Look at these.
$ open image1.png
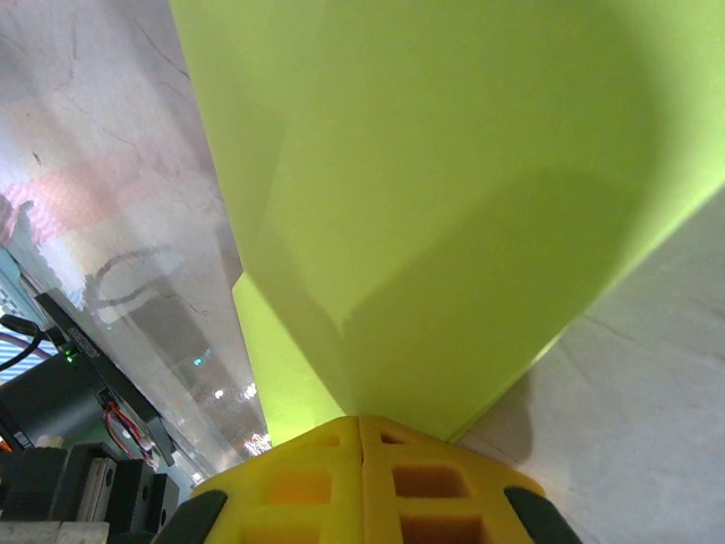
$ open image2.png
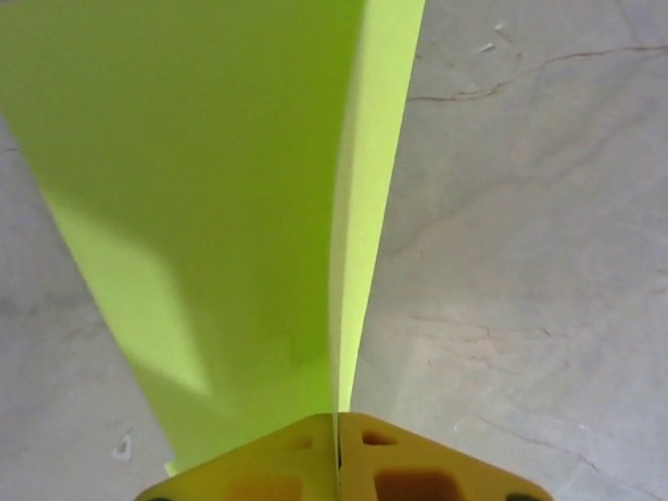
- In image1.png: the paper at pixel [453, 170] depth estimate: 2.0 inches
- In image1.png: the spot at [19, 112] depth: 6.0 inches
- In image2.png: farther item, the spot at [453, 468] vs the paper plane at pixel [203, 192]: The paper plane at pixel [203, 192]
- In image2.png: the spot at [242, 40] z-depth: 3.9 inches
